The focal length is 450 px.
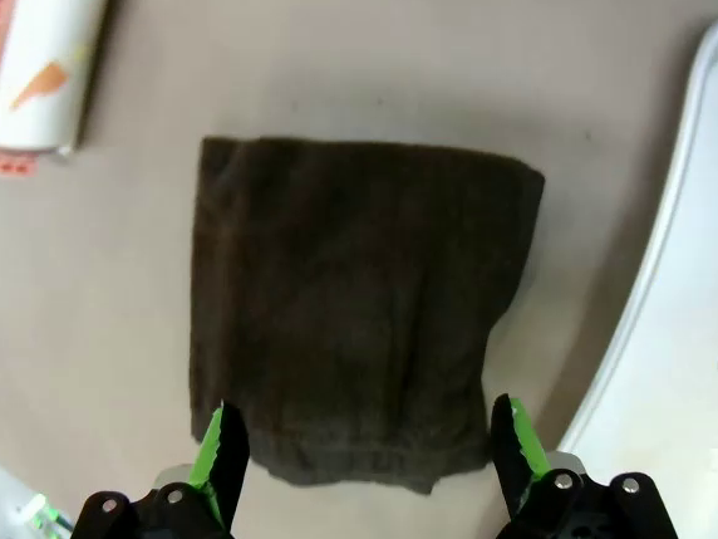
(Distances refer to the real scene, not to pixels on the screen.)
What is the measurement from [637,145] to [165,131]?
222 mm

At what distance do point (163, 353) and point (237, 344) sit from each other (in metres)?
0.060

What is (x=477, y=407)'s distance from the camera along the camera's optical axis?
0.201 metres

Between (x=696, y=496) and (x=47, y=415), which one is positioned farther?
(x=47, y=415)

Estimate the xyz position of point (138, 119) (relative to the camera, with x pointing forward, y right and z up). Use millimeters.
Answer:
(213, -115, 79)

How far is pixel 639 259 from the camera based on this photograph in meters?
0.177

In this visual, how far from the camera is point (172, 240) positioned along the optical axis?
0.733ft

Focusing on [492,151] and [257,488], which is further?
[257,488]

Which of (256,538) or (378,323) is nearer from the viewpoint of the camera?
(378,323)

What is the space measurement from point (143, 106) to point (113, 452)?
23.2 centimetres

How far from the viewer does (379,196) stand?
0.606 feet

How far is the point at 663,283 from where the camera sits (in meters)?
0.173

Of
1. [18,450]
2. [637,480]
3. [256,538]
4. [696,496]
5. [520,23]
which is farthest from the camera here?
[18,450]

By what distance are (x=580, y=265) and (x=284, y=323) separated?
134mm

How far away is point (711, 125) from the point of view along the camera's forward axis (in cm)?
15.3

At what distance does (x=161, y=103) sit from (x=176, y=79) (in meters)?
0.015

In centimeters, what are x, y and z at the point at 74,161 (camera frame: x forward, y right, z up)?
(22.7, -16.6, 6.4)

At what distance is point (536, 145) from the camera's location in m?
0.177

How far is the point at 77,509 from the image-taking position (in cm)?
31.0

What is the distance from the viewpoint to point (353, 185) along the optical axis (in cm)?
18.6

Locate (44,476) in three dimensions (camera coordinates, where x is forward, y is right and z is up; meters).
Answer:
(0.311, -0.281, -0.184)

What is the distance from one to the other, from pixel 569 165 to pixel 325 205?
10.5cm

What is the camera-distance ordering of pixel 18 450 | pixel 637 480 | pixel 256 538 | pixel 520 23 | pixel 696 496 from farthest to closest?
pixel 18 450 → pixel 256 538 → pixel 696 496 → pixel 520 23 → pixel 637 480
